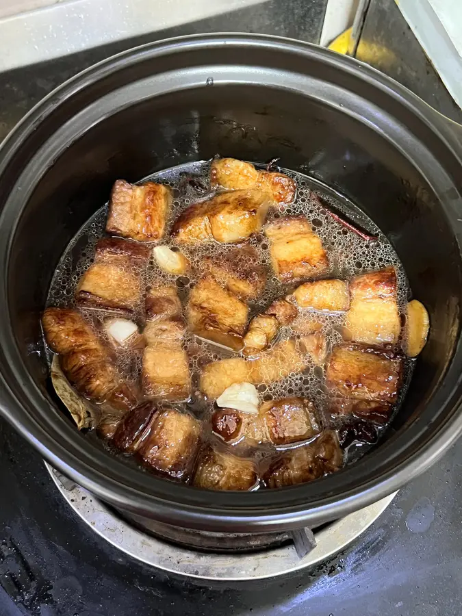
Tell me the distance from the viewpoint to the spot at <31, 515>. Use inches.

Approximately 13.2 inches.

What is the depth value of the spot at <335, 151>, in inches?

The camera is 14.6 inches from the spot at <335, 151>.

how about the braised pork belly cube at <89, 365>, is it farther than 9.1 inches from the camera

Yes

